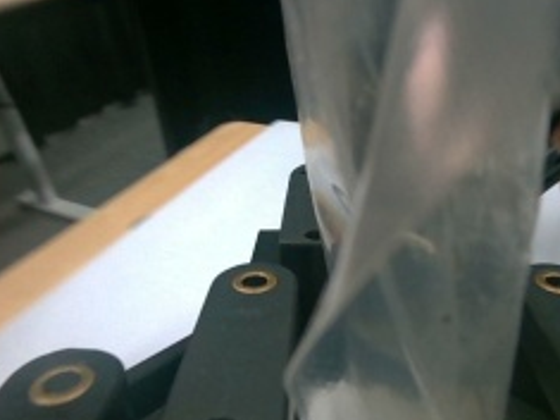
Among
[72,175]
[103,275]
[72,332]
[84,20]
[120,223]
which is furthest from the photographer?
[84,20]

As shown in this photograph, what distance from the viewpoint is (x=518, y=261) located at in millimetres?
70

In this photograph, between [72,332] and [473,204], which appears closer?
[473,204]

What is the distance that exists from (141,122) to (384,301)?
2671 mm

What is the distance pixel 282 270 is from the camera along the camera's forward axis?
81mm

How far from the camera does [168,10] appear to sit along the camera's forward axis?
1.504 meters

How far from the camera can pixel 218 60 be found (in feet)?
5.009

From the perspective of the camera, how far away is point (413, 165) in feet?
0.235

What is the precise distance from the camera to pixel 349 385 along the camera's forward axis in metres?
0.074

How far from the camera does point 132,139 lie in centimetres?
246.7

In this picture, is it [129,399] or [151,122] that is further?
[151,122]

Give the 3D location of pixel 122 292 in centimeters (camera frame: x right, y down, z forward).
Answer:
(-12.7, 6.8, 44.2)

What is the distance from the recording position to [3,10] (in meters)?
1.278

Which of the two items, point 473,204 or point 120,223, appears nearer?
point 473,204

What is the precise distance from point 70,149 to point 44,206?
0.542 meters

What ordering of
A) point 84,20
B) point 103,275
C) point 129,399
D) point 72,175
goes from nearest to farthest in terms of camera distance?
point 129,399
point 103,275
point 72,175
point 84,20

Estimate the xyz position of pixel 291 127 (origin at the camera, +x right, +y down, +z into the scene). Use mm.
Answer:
(18, -107, 680)

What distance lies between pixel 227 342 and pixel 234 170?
539 millimetres

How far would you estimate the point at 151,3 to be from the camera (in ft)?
4.924

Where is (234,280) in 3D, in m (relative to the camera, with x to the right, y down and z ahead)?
(-0.007, 0.011, 0.080)

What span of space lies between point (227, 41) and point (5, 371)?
122.6cm

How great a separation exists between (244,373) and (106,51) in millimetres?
2836

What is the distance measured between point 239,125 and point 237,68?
0.807m
